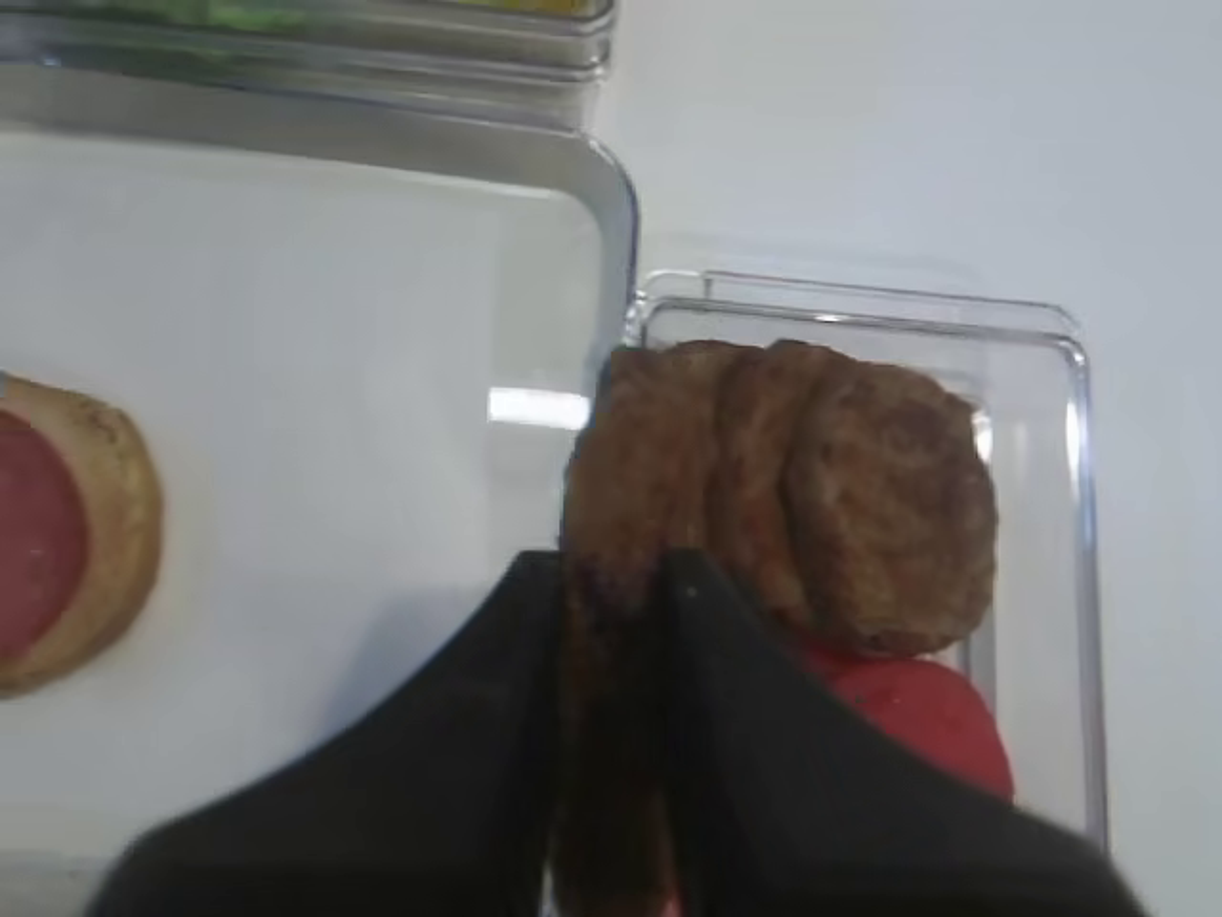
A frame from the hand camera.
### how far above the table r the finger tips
180 millimetres

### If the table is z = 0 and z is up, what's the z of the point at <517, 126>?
25 millimetres

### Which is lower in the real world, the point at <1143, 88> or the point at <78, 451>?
the point at <1143, 88>

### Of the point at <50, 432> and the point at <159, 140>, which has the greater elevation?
the point at <50, 432>

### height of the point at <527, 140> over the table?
21 millimetres

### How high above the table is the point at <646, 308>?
26 millimetres

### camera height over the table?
305 millimetres

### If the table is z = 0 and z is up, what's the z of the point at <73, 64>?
25 millimetres

